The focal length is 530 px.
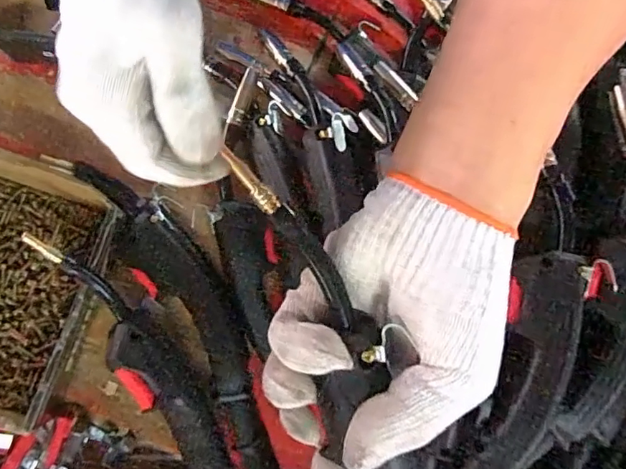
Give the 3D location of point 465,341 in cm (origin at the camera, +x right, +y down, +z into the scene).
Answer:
(6.4, 4.5, 24.8)

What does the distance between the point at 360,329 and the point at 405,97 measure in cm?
26.0

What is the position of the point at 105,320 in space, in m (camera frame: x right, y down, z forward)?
(-0.186, 0.076, 0.464)

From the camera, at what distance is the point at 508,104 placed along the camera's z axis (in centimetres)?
26.3

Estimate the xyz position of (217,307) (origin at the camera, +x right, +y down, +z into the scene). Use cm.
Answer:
(-8.1, 5.9, 44.4)

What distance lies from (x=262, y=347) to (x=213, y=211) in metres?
0.119

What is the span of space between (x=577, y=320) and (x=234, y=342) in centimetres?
25.1

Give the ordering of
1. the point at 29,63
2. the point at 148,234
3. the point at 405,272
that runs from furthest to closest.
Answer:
the point at 29,63, the point at 148,234, the point at 405,272

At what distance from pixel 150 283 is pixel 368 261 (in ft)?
0.754

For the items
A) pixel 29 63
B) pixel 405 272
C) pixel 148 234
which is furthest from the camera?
pixel 29 63

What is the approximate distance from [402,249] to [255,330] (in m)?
0.217

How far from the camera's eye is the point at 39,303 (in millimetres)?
433

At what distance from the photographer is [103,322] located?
18.24 inches

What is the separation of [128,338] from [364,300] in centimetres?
20.8

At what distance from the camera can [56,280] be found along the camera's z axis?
1.423ft

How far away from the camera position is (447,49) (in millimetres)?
292

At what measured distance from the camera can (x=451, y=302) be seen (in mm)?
249

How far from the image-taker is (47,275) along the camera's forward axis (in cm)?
43.6

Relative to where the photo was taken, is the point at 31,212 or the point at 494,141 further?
the point at 31,212

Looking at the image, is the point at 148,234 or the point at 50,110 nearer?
the point at 148,234

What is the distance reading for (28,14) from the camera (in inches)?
18.87

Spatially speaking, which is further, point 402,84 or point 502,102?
point 402,84

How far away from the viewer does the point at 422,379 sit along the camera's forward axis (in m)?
0.257
